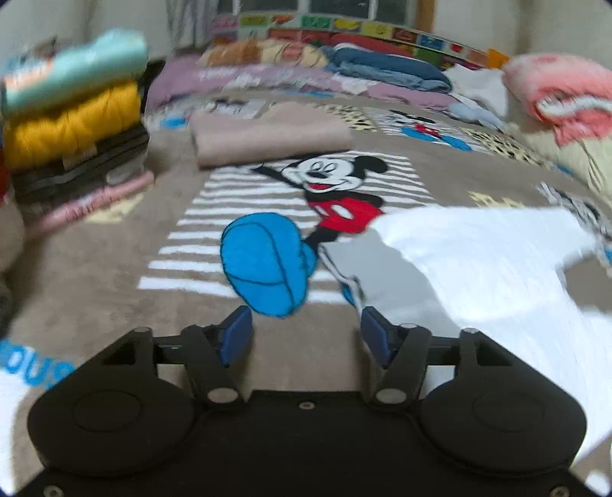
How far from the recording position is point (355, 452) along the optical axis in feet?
0.142

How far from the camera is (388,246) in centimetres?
23.9

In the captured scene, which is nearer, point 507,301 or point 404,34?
point 507,301

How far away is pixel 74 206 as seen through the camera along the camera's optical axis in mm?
260

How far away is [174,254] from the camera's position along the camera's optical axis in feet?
0.763

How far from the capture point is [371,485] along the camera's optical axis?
35mm

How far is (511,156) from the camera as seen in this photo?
61.0 cm

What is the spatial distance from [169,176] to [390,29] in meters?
1.613

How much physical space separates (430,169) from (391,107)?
622 mm

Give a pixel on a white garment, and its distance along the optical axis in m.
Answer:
[493,264], 0.202 m

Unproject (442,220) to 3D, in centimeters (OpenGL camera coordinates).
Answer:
(14.2, 2.6, -27.4)

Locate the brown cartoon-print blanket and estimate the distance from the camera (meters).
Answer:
(115, 275), 0.203 meters

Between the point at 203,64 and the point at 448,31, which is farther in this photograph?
the point at 448,31

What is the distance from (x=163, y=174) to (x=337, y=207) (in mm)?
259

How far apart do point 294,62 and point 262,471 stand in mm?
1353

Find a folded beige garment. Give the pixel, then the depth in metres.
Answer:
(264, 134), 0.391 metres

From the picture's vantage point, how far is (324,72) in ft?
3.517

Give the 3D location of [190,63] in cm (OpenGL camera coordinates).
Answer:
(-59.4, 92.8, -113.7)

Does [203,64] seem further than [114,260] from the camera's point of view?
Yes

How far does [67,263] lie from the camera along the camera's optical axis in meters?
0.207
